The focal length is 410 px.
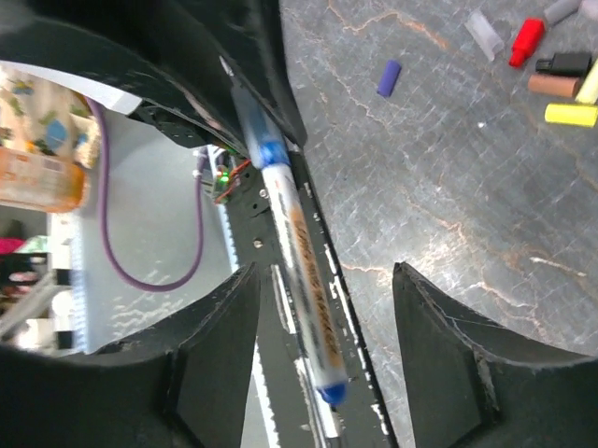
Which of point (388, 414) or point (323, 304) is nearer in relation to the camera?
point (323, 304)

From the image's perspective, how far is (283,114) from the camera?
0.163 metres

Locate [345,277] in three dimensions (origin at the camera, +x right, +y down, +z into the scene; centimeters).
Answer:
(4.2, 4.8, 36.1)

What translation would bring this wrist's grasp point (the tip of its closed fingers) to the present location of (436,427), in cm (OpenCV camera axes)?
(2.1, 2.9, -6.0)

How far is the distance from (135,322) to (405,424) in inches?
15.63

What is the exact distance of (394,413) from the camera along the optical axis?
0.310 meters

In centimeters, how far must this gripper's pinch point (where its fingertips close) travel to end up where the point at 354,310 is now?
21.2

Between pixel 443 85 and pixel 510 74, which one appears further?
pixel 443 85

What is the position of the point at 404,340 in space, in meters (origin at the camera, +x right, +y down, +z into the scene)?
(0.034, 0.038, 0.129)

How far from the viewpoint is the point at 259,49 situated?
13.2cm

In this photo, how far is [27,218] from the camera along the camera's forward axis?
10.633ft

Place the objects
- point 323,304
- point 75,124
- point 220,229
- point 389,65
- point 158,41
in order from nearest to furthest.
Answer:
1. point 158,41
2. point 323,304
3. point 389,65
4. point 220,229
5. point 75,124

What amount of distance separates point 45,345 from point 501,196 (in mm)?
704

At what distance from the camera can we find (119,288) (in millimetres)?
607

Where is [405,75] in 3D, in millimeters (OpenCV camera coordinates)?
(95, -134, 355)

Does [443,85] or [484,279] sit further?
[443,85]

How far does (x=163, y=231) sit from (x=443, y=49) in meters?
0.407

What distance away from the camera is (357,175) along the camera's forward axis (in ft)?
1.214

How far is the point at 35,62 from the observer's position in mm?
107

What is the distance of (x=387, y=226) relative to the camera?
0.342m

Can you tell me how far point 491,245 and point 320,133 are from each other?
20.3cm

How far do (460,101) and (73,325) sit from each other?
26.15 inches

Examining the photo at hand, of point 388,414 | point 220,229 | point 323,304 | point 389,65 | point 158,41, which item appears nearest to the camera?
point 158,41

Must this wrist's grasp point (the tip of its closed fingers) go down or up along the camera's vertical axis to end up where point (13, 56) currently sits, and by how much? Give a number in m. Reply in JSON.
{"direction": "up", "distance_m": 0.057}

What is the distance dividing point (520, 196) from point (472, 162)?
4.5 cm

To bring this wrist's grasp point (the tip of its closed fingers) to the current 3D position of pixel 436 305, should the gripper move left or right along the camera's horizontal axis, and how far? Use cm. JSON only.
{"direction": "right", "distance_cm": 2.4}

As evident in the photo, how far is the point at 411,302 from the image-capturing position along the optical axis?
0.117m
